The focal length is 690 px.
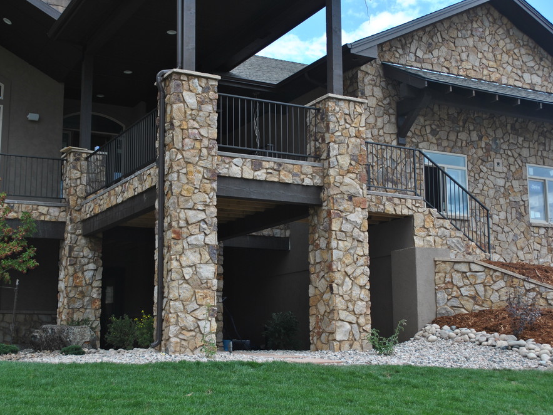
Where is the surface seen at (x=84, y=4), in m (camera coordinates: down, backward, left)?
(-3.77, -12.71, 3.55)

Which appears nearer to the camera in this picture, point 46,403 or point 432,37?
point 46,403

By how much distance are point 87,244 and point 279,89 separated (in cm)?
583

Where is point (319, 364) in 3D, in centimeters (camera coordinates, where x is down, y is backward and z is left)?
(203, -891, -55)

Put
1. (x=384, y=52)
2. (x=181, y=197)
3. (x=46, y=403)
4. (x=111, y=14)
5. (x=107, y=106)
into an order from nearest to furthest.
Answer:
1. (x=46, y=403)
2. (x=181, y=197)
3. (x=111, y=14)
4. (x=384, y=52)
5. (x=107, y=106)

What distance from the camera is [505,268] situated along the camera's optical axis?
12.9m

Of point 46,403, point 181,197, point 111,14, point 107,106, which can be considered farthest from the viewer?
point 107,106

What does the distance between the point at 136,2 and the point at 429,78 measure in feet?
20.2

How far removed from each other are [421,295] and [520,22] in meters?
9.12

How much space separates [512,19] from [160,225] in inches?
472

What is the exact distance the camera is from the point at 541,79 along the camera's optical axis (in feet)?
59.5

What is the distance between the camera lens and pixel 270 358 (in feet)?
31.5

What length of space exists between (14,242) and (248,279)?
6783 millimetres

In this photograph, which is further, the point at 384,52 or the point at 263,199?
the point at 384,52

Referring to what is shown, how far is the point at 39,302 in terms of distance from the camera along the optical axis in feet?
53.3

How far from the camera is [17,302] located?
1591 cm

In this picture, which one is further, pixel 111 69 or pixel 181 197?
pixel 111 69

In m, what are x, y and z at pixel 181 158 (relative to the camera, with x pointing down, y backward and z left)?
(-0.72, -10.13, 1.39)

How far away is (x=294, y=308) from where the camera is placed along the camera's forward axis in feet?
52.2

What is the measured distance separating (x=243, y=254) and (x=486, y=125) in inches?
275

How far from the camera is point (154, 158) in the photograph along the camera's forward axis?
11.5 meters

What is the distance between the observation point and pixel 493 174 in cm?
1669

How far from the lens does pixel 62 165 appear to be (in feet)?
54.7
